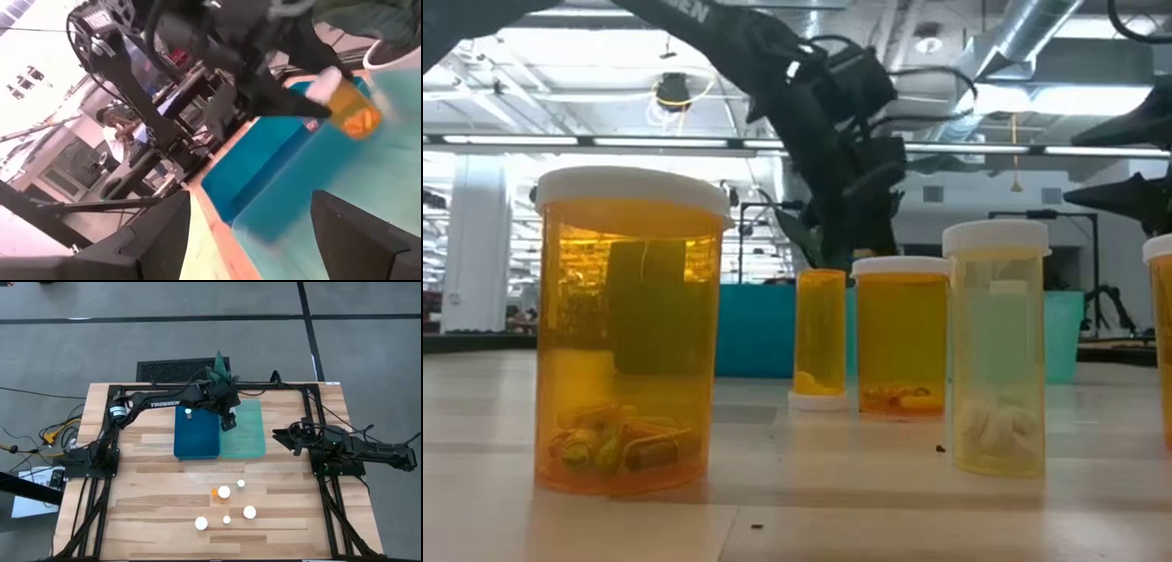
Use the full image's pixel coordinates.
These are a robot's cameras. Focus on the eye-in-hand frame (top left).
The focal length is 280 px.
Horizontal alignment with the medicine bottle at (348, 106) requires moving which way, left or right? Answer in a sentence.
With the gripper as reference, the medicine bottle at (348, 106) sits to the right.
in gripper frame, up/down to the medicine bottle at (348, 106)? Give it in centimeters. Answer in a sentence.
For the arm to point straight at the medicine bottle at (348, 106), its up/down shift in the gripper's own frame is 0.9 cm up.
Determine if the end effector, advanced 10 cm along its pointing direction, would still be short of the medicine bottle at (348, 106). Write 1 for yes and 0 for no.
1
